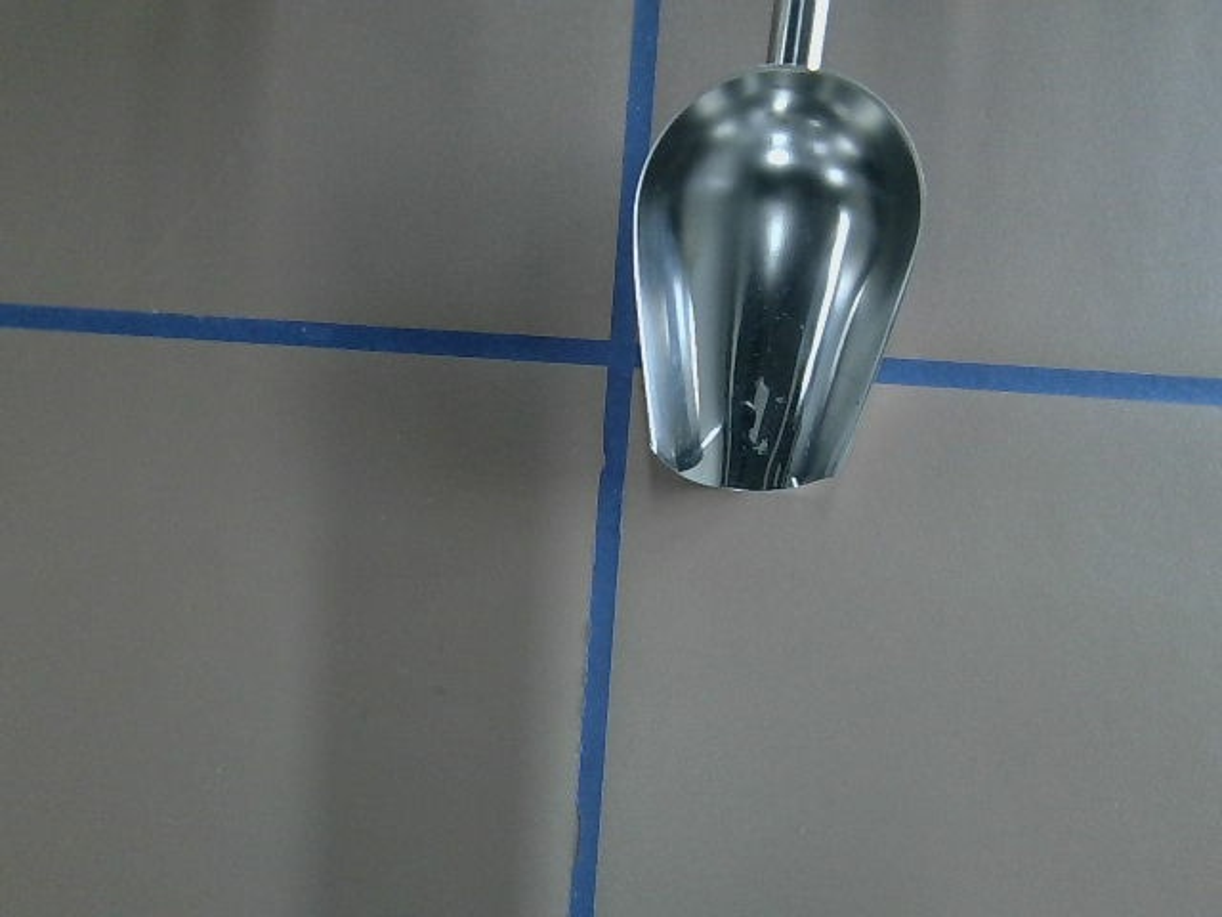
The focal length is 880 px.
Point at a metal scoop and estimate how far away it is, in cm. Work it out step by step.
Pixel: (772, 289)
Edges: (632, 245), (915, 245)
Size in pixels = 915 - 632 = 283 px
Physical size ≈ 9.9 cm
Distance = focal length × physical size / size in pixels = 880 × 9.9 / 283 = 30.8 cm
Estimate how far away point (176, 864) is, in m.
0.36
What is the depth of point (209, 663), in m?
0.36
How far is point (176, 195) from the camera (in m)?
0.35
